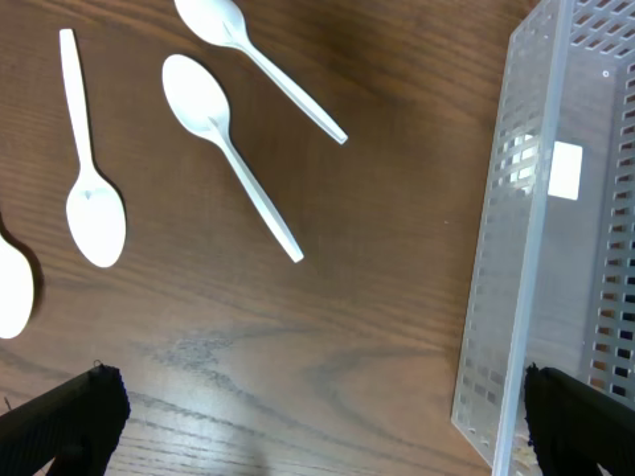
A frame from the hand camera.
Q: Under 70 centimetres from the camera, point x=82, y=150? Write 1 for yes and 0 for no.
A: 1
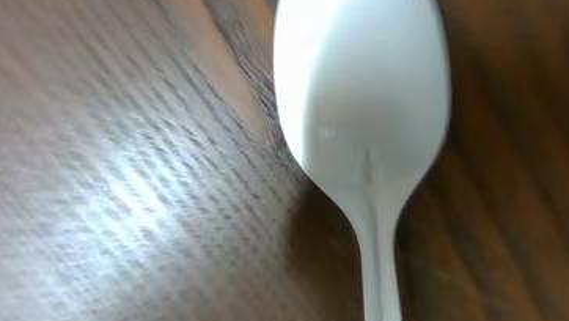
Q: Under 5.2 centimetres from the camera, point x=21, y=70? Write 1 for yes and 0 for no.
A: 0
